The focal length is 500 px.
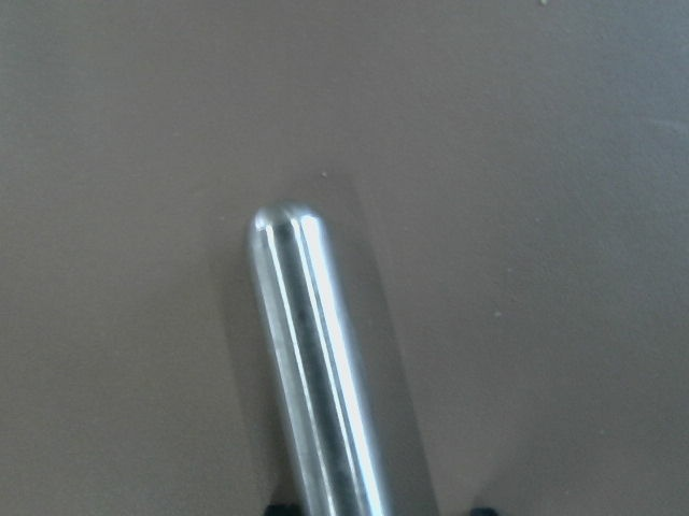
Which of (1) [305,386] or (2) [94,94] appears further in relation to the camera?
(2) [94,94]

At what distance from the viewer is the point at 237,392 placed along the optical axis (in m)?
0.15

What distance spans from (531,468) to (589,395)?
0.091 feet

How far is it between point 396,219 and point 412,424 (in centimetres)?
6.1

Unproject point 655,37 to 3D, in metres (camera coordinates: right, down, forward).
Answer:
(0.095, -0.068, 0.152)

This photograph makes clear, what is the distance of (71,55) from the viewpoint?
0.15 meters

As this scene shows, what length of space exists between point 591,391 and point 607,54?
0.10 meters

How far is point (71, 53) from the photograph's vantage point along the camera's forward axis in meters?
0.15

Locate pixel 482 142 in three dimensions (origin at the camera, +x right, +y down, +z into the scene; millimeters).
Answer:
(42, -36, 151)

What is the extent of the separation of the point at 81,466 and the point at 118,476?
0.01 metres

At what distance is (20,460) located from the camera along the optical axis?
0.15 metres

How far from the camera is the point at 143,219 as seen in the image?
15.1 cm

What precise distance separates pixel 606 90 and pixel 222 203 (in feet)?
0.40

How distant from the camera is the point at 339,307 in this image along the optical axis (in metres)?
0.13

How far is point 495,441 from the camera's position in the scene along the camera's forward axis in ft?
0.48

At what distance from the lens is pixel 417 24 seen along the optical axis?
0.15m

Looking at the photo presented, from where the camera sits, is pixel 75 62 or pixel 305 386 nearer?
pixel 305 386

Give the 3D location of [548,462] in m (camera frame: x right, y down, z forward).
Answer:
(0.060, 0.060, 0.147)

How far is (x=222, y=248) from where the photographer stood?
150mm

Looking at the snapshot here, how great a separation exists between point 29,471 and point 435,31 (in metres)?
0.18
